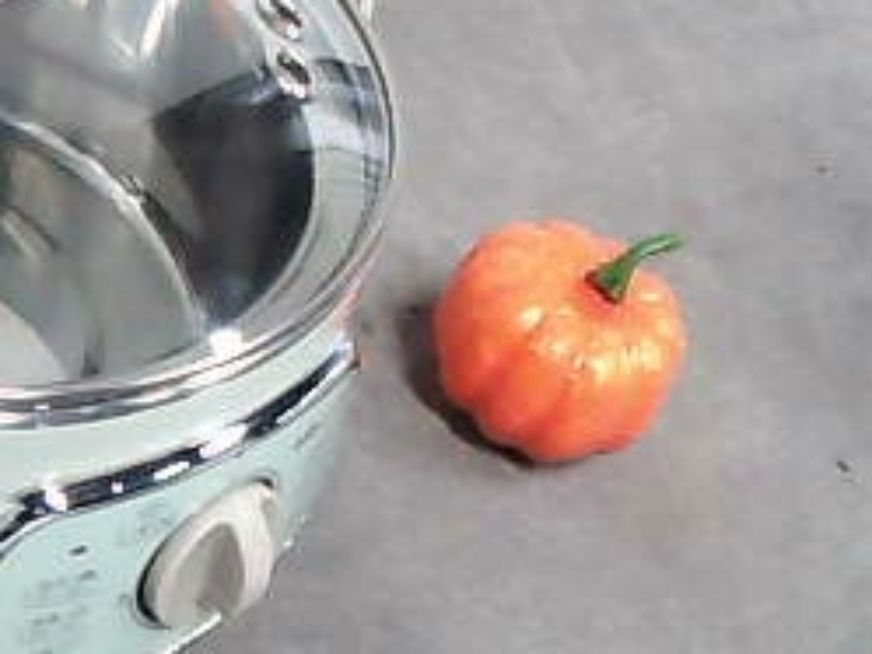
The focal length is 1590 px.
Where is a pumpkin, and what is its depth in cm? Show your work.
Position in the image: (558, 337)
Opposite edges: (436, 340), (684, 340)
Size in pixels = 684 - 436 = 248 px
Actual size: about 8.0 cm
Distance = focal length * actual size / size in pixels = 1590 * 8.0 / 248 = 51.3 cm
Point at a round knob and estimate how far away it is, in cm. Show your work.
Position in the image: (208, 568)
Opposite edges: (145, 610), (273, 525)
Size in pixels = sqrt((273 - 145)^2 + (610 - 525)^2) = 154 px
Actual size: about 3.3 cm
Distance = focal length * actual size / size in pixels = 1590 * 3.3 / 154 = 34.1 cm
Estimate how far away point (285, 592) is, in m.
0.46
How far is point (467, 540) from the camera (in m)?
0.50
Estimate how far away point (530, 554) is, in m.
0.50
